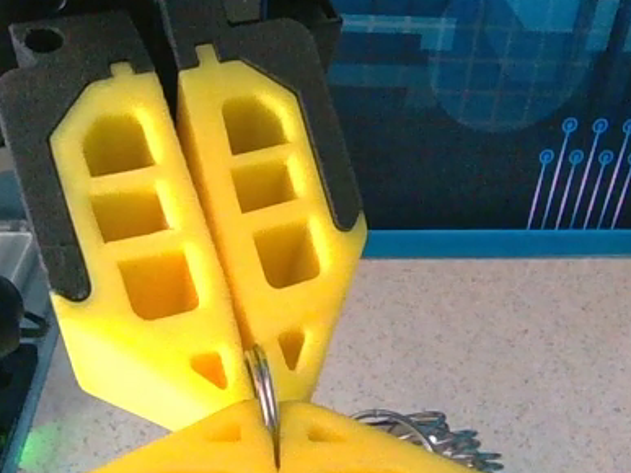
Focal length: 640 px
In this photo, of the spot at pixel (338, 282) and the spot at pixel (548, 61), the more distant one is the spot at pixel (548, 61).
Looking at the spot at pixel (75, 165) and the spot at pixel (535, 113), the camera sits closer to the spot at pixel (75, 165).
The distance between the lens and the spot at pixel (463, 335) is 60.0 cm.
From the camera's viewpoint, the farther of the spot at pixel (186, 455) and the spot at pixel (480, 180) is the spot at pixel (480, 180).
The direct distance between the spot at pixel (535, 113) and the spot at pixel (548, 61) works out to 6.0 cm.
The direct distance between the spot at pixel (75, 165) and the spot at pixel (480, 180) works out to 70.3 cm.
